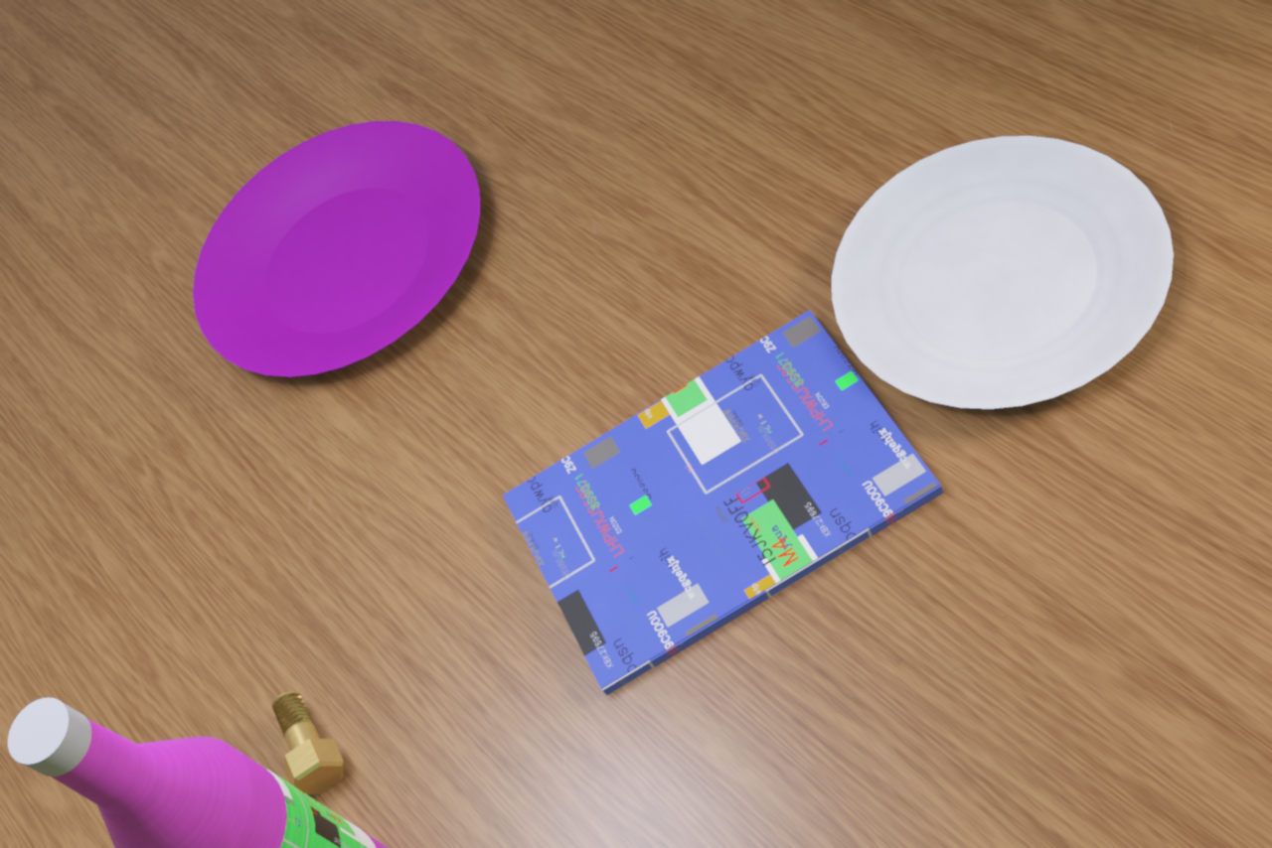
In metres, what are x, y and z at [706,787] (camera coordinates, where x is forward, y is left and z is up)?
(0.878, -0.040, -0.208)

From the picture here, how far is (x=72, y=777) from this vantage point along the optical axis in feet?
2.22

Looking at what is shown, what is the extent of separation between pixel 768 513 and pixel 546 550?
0.480 feet

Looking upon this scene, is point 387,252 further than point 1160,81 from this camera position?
Yes

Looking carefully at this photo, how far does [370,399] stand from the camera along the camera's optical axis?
3.631 ft

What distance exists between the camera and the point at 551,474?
3.318ft

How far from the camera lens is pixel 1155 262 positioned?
946 millimetres

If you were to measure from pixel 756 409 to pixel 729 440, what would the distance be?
2.7cm

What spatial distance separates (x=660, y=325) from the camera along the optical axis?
106.0 cm

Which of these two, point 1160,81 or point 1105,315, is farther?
point 1160,81

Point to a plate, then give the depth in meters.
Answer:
(1002, 272), 0.990 meters

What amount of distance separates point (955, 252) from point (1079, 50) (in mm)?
188

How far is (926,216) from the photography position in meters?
1.03

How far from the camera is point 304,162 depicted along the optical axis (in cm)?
123.2

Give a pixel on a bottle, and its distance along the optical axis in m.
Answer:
(174, 787), 0.719 m

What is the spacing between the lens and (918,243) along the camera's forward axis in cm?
102.2

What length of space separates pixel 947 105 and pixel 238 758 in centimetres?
65.4

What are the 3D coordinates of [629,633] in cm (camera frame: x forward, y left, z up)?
(93.3, 0.4, -12.7)

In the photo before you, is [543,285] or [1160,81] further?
[543,285]
